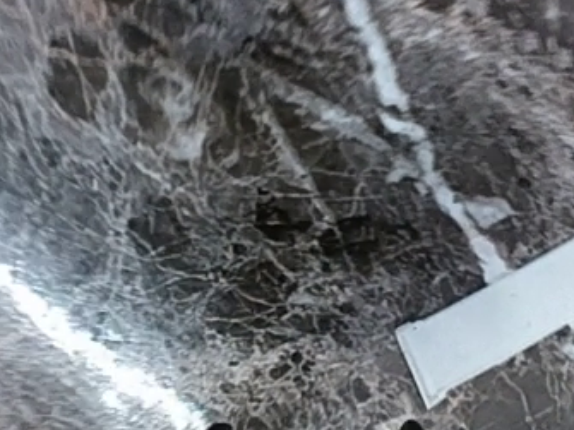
Please determine how far apart point column 333, row 137 and point column 321, row 418 are. Answer in centimetres.
7.6 cm.

What's the depth of point column 393, row 372 in this frame (centimetres)?
15.1 cm.

When you look at this picture and think about how far things are from the camera, which would you say is nearer, point column 321, row 418 or point column 333, row 137?
Point column 333, row 137.

Check whether the distance from the camera to point column 568, row 113 is below 6 cm.
No.

Quick sanity check: point column 12, row 189 more than 30 cm out from the camera?
No.

Please verify whether the lens is less than 30 cm from point column 161, row 298.
Yes.

